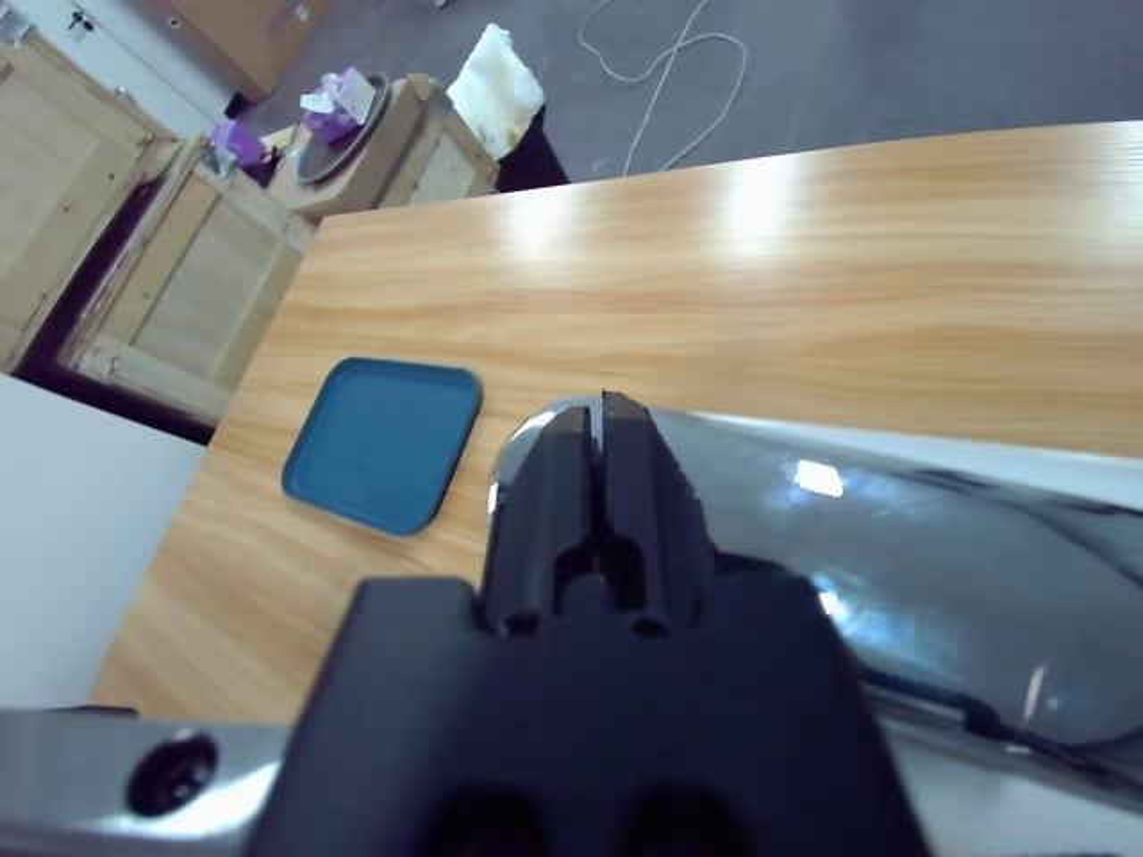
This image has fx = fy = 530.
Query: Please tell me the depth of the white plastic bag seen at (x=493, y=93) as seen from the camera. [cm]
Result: 145.4
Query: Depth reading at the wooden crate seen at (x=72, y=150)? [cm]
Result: 69.3
